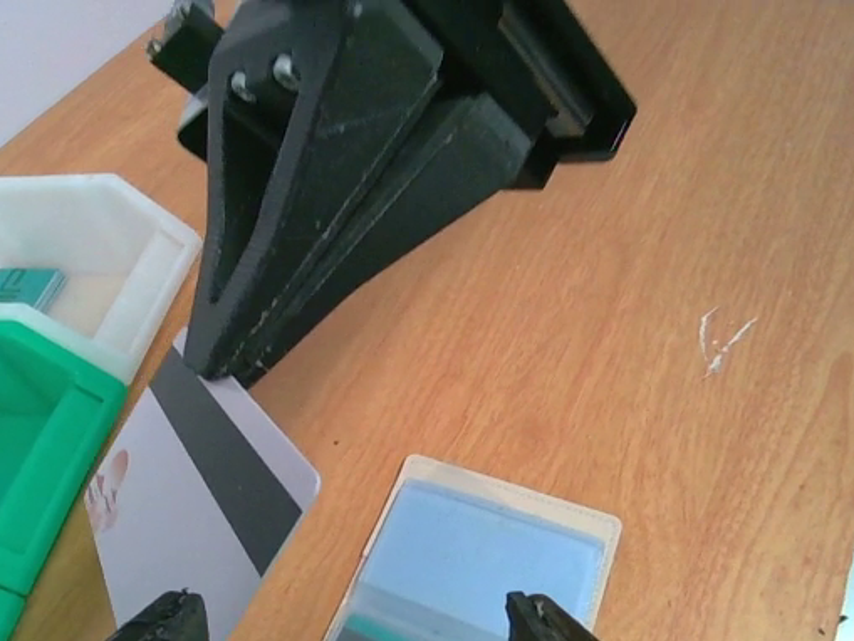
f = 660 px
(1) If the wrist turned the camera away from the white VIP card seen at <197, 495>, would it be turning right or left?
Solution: right
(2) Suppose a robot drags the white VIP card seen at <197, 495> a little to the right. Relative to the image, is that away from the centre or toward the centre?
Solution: toward the centre
